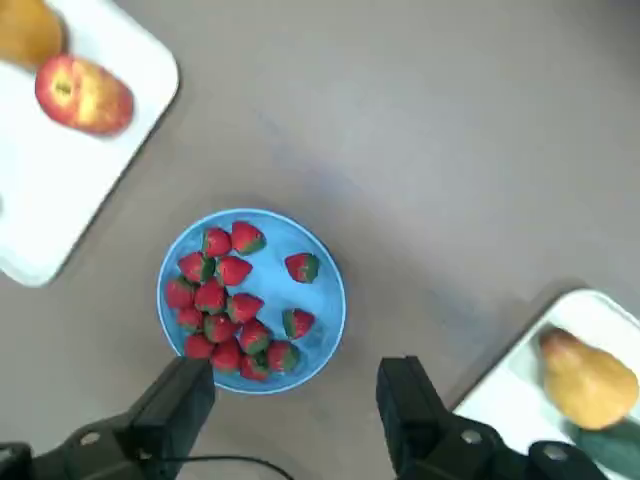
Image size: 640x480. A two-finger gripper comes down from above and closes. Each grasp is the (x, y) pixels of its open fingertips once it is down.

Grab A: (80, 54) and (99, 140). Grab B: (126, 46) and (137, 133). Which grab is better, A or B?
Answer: A

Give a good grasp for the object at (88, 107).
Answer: [[82, 142], [98, 52]]

